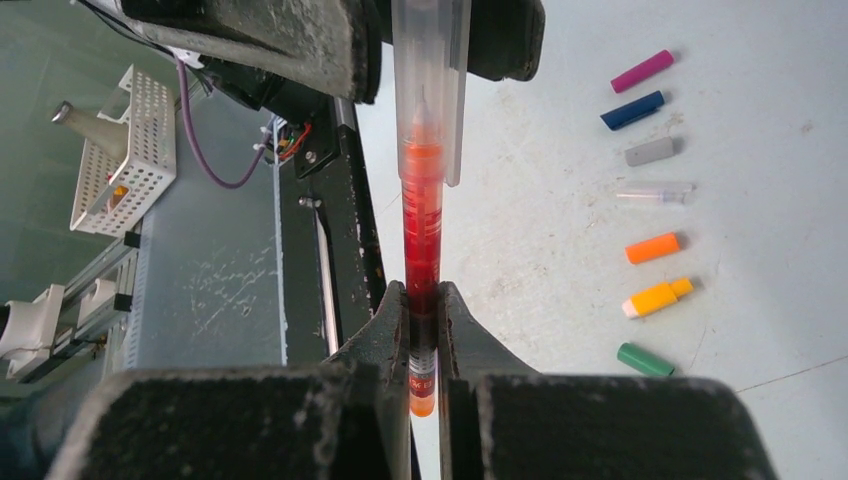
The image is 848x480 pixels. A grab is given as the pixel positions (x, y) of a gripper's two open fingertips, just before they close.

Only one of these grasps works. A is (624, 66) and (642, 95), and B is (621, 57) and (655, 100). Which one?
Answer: A

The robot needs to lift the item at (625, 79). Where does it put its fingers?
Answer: [[633, 60], [650, 91]]

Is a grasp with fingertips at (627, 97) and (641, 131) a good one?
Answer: Yes

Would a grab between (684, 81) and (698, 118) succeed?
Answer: No

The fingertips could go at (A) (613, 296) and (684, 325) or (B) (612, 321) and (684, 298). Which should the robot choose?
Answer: A

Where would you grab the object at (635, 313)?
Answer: [[644, 275], [673, 326]]

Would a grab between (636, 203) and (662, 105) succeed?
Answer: No

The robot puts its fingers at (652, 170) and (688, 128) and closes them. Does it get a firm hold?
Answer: No

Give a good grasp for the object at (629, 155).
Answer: [[645, 135], [654, 173]]

